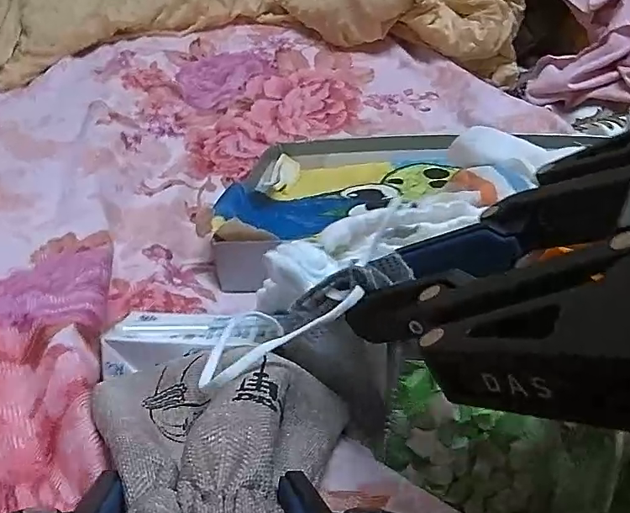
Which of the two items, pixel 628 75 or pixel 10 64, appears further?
pixel 10 64

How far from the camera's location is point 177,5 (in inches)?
31.64

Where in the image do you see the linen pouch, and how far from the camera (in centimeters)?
(213, 455), 13.2 centimeters

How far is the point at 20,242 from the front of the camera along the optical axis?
39.4 centimetres

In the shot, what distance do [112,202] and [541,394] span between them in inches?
16.70

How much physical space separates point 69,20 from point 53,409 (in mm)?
730

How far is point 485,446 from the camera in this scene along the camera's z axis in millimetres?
197

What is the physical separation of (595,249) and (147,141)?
1.771 feet

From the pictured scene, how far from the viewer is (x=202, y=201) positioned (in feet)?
1.738

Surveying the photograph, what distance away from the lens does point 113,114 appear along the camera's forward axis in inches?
25.41

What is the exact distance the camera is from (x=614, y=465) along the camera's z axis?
0.548ft

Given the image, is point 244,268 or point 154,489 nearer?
point 154,489

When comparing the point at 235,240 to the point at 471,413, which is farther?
the point at 235,240

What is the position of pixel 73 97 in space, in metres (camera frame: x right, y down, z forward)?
(-0.276, -0.194, 0.686)

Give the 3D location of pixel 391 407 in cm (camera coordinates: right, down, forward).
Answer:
(2.8, 5.3, 22.2)

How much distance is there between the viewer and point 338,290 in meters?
0.201

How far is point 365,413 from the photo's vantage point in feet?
0.747

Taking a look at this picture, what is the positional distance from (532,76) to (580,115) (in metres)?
0.118
